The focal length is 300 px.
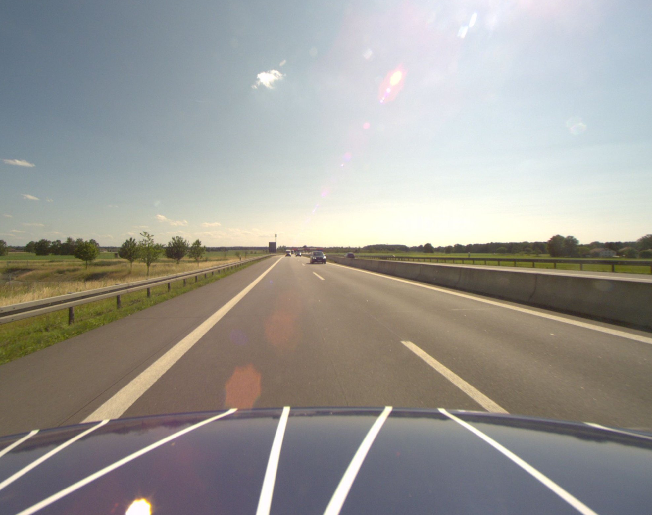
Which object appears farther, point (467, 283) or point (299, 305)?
point (467, 283)

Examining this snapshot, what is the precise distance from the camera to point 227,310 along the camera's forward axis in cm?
861

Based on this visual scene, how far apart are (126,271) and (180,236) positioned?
53.3 feet

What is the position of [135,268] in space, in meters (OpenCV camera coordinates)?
(-34.10, 1.96, 49.75)

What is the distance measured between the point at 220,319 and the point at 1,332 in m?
4.18

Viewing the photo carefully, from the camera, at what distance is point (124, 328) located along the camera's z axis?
21.4 ft

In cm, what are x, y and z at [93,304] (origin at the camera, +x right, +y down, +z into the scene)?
(-573, 115, 671)

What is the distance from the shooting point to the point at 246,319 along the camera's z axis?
7.39 meters

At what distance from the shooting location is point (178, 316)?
7.73m

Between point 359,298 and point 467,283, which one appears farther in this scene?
point 467,283

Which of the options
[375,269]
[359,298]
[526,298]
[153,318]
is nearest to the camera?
[153,318]

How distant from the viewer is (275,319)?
7481 millimetres

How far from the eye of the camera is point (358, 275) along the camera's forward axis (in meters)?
20.1

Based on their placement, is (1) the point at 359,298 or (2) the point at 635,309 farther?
(1) the point at 359,298

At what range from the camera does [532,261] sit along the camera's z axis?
2700 centimetres

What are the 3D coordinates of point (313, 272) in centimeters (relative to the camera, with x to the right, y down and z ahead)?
(-118, 117, 2426)

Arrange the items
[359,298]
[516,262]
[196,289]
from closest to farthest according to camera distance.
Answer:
[359,298] < [196,289] < [516,262]

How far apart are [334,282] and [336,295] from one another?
478 cm

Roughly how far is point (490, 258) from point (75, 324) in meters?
33.4

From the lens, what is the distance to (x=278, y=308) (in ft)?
28.8

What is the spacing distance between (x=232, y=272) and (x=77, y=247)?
44.4 meters

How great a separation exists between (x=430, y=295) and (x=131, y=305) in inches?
416

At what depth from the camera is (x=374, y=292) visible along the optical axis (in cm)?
1221
